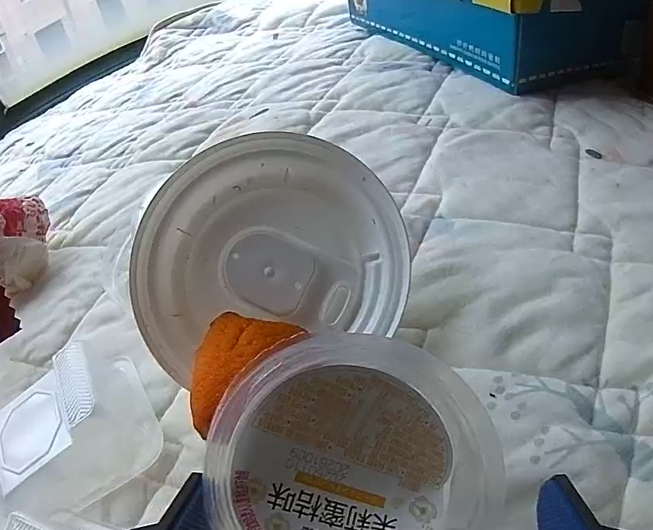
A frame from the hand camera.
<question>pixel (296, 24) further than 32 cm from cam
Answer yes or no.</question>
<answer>Yes</answer>
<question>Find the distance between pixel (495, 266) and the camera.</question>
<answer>Around 18.1 cm</answer>
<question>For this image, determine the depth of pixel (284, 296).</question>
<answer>Around 17.2 cm</answer>
